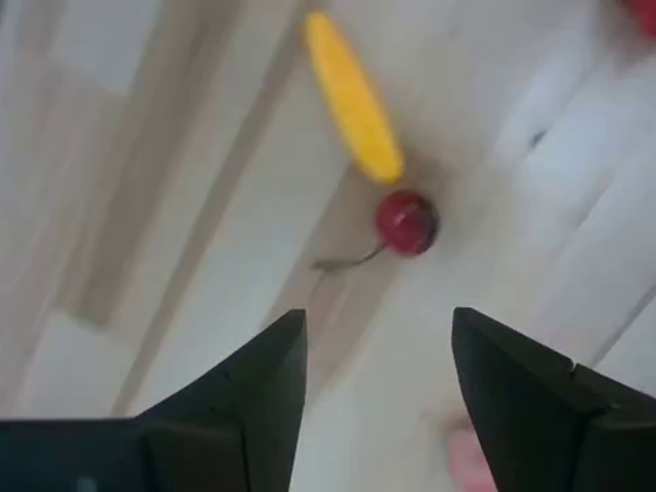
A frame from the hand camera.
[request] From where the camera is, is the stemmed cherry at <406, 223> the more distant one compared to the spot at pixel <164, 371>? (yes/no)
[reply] no
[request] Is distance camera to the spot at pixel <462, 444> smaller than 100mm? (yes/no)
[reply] no
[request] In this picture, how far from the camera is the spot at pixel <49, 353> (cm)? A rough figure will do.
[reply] 21cm or so.
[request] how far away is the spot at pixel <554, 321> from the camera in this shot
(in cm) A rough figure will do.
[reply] Depth: 18cm.
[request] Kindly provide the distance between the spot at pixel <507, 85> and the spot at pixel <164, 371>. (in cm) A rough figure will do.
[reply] The distance is about 19cm.
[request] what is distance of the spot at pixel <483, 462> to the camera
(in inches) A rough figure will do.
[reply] Close to 7in.
